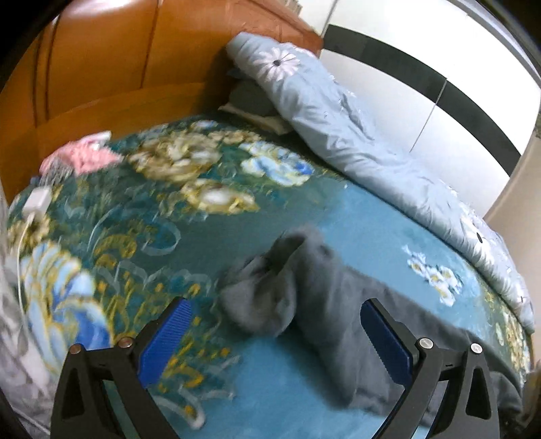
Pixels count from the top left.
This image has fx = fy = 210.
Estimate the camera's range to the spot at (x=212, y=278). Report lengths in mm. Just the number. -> 229
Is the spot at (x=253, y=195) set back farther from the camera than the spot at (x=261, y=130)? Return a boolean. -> False
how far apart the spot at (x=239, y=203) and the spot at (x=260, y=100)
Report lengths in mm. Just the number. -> 421
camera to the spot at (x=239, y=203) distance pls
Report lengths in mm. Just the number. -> 342
